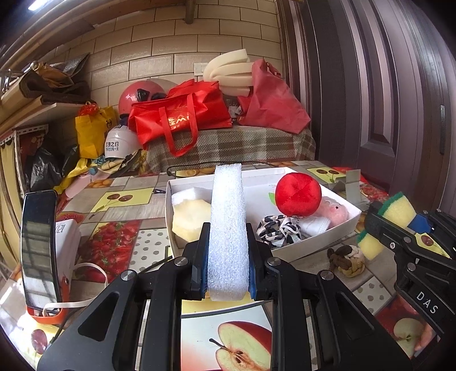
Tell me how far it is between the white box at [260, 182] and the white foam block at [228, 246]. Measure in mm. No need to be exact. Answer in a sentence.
The distance separating the white box at [260, 182] and the white foam block at [228, 246] is roughly 339 millimetres.
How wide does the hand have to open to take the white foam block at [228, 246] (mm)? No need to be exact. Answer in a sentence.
The breadth of the white foam block at [228, 246] is about 20 millimetres.
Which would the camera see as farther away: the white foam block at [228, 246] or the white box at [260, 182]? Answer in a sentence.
From the camera's viewpoint, the farther of the white foam block at [228, 246] and the white box at [260, 182] is the white box.
